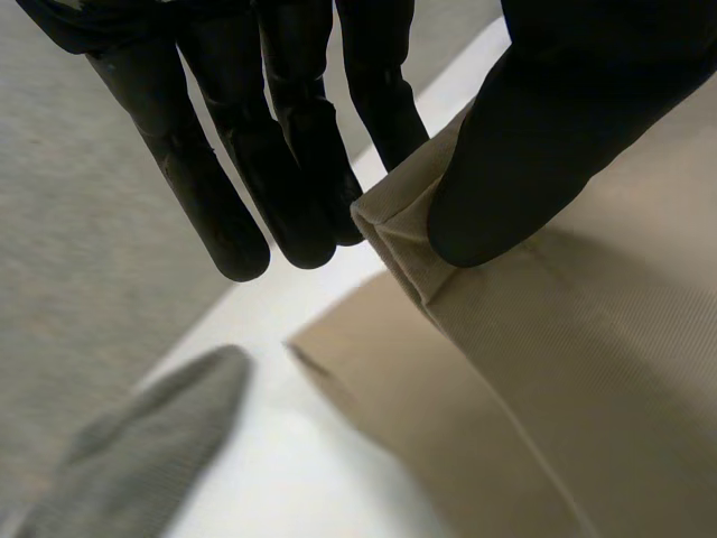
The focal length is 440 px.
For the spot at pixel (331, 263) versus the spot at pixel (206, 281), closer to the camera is the spot at pixel (331, 263).
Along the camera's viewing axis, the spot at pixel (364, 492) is 26.2 cm out.
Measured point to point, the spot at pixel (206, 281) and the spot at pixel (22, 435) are 31.4 cm apart.
